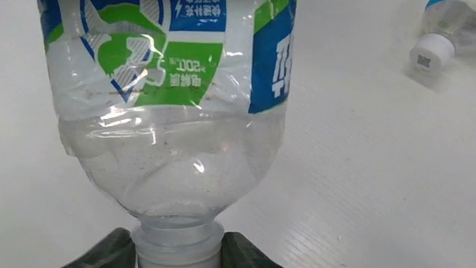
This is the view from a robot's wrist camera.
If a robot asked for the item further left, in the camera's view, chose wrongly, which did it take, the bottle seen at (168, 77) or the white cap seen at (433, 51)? the white cap
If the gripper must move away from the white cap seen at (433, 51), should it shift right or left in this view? left
